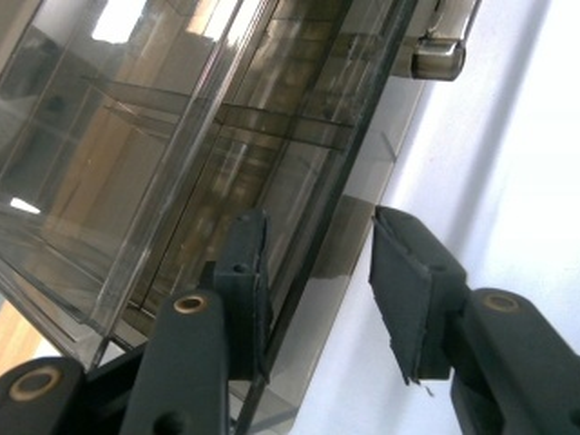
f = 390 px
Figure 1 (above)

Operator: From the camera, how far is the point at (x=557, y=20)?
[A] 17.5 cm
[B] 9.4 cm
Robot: [A] 17.5 cm
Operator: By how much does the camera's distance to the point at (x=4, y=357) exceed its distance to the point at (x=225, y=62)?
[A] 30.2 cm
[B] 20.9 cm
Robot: [B] 20.9 cm
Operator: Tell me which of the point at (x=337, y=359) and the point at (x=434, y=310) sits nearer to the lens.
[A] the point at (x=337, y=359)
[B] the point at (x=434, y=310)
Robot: [B] the point at (x=434, y=310)
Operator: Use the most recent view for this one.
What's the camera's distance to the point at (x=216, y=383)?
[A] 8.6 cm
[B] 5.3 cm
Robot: [B] 5.3 cm
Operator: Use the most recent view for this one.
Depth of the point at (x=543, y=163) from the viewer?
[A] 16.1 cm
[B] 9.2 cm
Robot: [A] 16.1 cm
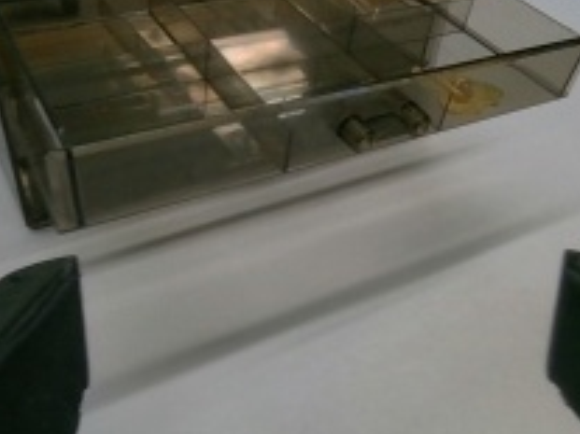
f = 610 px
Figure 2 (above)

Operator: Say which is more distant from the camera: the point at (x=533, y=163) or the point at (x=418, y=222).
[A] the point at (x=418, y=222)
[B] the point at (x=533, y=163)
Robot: [B] the point at (x=533, y=163)
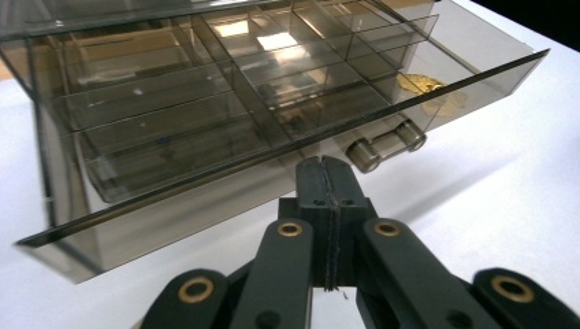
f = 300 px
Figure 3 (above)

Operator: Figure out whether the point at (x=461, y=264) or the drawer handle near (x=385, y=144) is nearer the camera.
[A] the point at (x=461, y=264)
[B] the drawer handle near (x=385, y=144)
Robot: [B] the drawer handle near (x=385, y=144)
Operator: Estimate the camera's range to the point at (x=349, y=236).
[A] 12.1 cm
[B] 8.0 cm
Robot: [B] 8.0 cm
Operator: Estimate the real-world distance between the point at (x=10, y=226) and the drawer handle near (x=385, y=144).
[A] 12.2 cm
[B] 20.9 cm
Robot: [B] 20.9 cm
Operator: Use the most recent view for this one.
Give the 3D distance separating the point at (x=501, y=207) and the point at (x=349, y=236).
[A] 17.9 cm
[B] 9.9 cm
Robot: [A] 17.9 cm
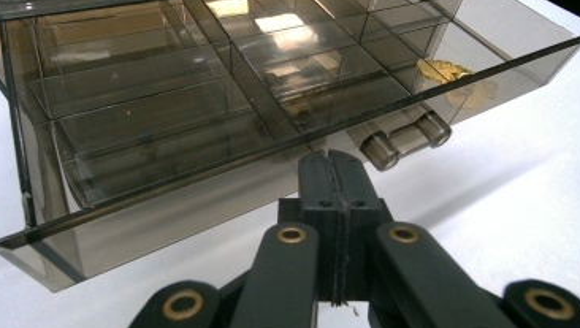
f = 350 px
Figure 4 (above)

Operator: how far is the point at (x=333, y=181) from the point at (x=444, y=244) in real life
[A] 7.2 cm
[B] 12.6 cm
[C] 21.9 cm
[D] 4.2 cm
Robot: [B] 12.6 cm
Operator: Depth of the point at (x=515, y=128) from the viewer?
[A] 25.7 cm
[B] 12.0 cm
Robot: [A] 25.7 cm
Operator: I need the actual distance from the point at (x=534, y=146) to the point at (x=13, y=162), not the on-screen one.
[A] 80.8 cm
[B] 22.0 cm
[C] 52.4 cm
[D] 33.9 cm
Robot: [D] 33.9 cm
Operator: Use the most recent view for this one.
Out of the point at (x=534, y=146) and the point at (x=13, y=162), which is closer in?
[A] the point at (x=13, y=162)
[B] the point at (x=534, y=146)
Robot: [A] the point at (x=13, y=162)
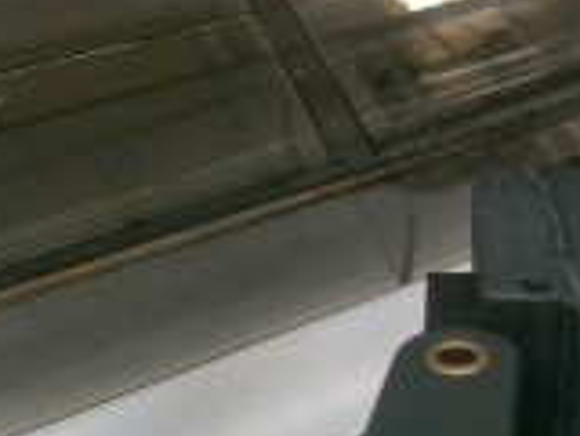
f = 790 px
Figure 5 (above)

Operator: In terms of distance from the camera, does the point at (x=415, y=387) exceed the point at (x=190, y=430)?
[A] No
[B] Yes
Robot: [A] No
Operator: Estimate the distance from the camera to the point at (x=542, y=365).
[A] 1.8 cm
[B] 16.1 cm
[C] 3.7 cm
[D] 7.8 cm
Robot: [D] 7.8 cm
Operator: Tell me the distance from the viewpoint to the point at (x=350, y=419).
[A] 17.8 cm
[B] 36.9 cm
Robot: [A] 17.8 cm
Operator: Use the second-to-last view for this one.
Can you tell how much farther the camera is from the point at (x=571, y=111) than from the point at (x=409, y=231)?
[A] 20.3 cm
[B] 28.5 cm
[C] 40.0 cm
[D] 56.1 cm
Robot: [A] 20.3 cm
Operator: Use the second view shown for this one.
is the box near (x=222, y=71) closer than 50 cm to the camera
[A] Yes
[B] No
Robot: [A] Yes
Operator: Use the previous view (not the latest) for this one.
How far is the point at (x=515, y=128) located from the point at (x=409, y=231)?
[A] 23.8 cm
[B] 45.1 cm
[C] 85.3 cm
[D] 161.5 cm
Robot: [A] 23.8 cm
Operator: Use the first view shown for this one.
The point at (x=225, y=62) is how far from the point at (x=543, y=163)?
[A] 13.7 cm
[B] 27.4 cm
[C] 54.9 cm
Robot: [A] 13.7 cm
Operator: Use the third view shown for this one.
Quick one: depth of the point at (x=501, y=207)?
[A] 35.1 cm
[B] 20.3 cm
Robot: [B] 20.3 cm
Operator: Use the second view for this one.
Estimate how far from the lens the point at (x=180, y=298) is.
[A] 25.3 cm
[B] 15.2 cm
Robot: [A] 25.3 cm
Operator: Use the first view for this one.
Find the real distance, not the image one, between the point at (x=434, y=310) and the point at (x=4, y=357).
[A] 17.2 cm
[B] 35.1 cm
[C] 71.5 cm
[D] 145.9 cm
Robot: [B] 35.1 cm
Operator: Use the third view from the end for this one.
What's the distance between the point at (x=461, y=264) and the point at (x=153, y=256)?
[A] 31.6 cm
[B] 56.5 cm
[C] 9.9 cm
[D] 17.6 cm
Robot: [D] 17.6 cm
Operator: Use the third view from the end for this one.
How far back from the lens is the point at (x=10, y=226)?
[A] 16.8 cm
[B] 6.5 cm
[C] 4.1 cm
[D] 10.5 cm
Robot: [A] 16.8 cm
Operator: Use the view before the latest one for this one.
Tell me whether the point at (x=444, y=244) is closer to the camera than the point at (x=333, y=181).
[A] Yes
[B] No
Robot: [B] No
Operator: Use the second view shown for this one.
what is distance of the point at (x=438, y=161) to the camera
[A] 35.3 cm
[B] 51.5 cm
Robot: [A] 35.3 cm
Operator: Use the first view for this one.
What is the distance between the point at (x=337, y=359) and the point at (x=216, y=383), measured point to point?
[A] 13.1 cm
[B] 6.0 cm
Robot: [A] 13.1 cm
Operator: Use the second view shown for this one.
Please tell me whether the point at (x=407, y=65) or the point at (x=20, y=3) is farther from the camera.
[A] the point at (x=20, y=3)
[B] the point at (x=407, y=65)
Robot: [B] the point at (x=407, y=65)
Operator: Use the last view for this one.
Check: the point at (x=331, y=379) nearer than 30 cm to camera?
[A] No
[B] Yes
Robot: [B] Yes
